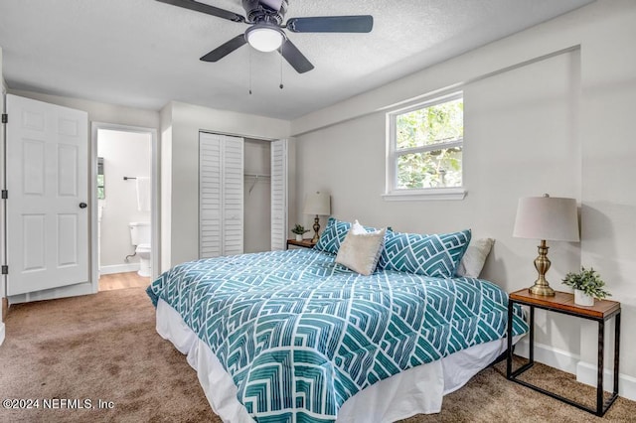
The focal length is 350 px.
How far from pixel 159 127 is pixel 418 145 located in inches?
134

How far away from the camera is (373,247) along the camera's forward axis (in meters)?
2.67

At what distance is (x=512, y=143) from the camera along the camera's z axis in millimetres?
2611

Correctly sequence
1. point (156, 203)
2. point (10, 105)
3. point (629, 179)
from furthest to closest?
point (156, 203) > point (10, 105) > point (629, 179)

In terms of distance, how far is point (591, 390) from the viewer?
2.05 meters

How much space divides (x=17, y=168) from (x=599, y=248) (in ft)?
16.6

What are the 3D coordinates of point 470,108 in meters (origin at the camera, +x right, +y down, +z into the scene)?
(1.28, -0.86, 2.89)

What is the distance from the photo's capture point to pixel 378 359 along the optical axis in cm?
164

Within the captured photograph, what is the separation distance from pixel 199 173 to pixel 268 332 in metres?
3.33

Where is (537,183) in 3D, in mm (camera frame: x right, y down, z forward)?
(1564, -202, 2465)

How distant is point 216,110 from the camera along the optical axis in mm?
4469

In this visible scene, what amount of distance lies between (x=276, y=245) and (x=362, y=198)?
1.57 metres

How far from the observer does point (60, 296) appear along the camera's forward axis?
13.3 feet

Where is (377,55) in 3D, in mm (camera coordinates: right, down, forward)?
(495, -1309, 2889)

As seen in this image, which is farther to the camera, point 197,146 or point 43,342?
point 197,146

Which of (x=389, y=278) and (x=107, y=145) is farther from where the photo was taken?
(x=107, y=145)

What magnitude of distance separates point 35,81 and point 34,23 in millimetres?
1500

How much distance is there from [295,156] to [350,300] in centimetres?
362

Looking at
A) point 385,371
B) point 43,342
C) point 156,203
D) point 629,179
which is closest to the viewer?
point 385,371

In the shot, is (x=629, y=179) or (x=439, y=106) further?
(x=439, y=106)

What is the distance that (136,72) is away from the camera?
3273 mm

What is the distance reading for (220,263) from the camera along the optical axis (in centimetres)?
271

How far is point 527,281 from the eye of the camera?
250 cm
